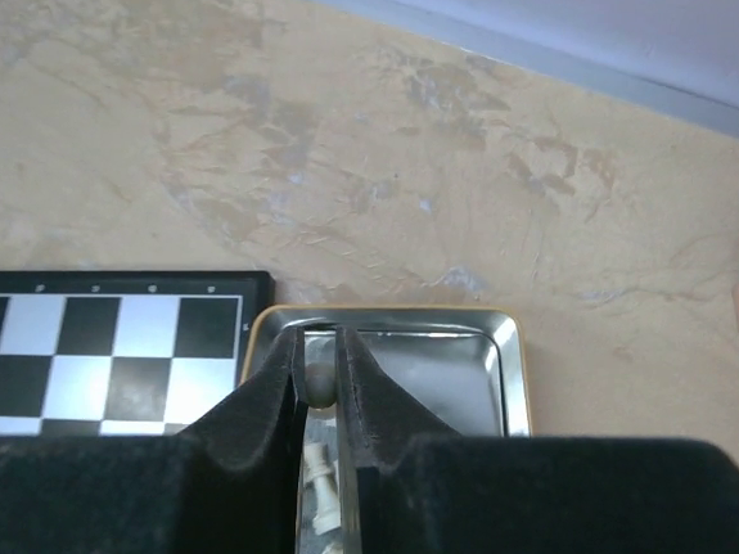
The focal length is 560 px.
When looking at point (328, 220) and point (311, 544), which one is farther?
point (328, 220)

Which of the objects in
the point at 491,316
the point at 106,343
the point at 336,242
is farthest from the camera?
the point at 336,242

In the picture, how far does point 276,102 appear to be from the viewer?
1.116 feet

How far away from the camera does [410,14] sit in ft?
1.187

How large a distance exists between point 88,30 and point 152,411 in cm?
27.1

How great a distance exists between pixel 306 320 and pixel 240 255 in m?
0.077

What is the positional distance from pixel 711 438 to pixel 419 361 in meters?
0.138

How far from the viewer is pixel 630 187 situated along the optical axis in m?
0.314

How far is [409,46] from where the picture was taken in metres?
0.351

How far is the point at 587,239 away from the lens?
0.304 metres

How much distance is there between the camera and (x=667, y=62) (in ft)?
1.094

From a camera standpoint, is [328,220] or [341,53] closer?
[328,220]

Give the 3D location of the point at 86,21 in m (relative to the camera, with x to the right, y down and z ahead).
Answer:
(-0.195, -0.177, 0.369)

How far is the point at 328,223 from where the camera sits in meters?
0.311

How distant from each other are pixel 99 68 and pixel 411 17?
207 millimetres

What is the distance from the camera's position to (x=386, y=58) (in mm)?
349

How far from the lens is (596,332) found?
0.287m

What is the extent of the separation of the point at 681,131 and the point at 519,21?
114mm

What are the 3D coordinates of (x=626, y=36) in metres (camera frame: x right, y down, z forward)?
(0.146, -0.138, 0.330)

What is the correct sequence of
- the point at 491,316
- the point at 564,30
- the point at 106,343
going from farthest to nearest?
the point at 564,30 → the point at 106,343 → the point at 491,316

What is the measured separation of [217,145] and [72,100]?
108 millimetres

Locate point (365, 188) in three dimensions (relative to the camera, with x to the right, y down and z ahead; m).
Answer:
(-0.003, -0.050, 0.318)

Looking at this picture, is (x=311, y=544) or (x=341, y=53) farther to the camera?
(x=341, y=53)
